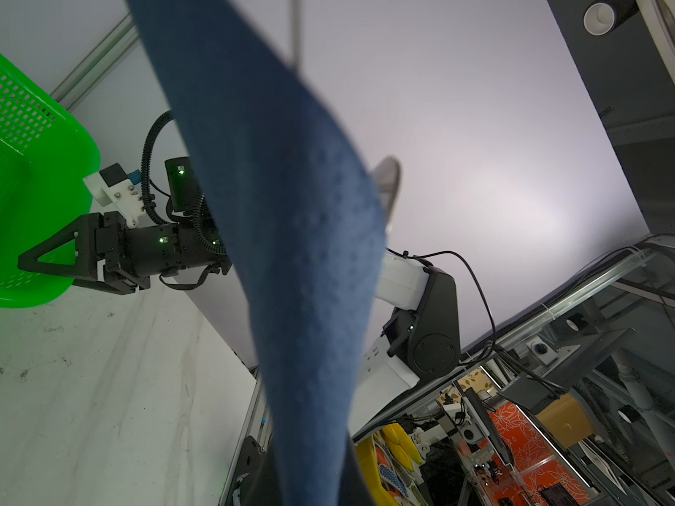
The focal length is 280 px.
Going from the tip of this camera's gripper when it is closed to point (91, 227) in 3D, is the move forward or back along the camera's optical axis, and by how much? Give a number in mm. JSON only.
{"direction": "forward", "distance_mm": 183}

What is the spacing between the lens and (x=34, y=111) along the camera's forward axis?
41.0 centimetres

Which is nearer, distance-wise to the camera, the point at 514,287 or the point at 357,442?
the point at 357,442

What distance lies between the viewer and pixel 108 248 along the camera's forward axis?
0.279 meters

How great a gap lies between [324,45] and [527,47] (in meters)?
0.413

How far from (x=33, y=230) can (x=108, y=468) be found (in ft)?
0.954

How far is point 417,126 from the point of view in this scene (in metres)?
0.633

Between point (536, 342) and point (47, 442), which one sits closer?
point (47, 442)

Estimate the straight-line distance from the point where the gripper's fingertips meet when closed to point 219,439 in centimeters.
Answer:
49.1

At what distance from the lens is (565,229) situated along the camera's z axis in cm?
70.0

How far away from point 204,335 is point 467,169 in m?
0.666

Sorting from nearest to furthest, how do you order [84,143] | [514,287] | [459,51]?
[84,143] < [459,51] < [514,287]

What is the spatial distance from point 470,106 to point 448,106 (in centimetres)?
4.7

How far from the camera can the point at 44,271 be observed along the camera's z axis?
10.53 inches

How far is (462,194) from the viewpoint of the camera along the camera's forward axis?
671mm

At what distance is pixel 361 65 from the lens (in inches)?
23.57

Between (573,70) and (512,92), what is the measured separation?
123 mm

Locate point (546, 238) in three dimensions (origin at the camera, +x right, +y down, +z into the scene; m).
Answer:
(0.479, -0.031, 0.703)

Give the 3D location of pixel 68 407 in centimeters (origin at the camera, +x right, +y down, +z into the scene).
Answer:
(-30.8, 16.6, 30.2)

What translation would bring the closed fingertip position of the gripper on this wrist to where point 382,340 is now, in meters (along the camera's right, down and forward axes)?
(0.067, 0.060, 0.298)

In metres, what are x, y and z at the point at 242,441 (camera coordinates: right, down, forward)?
(-0.175, 0.322, 0.511)

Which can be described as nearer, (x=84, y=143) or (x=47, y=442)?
(x=47, y=442)

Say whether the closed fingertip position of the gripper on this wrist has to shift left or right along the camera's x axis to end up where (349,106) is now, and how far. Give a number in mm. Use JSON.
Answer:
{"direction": "right", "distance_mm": 32}

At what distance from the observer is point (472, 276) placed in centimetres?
71.0

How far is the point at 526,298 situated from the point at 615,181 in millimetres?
298

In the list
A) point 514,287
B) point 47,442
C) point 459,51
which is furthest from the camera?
point 514,287

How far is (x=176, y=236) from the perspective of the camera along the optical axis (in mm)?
324
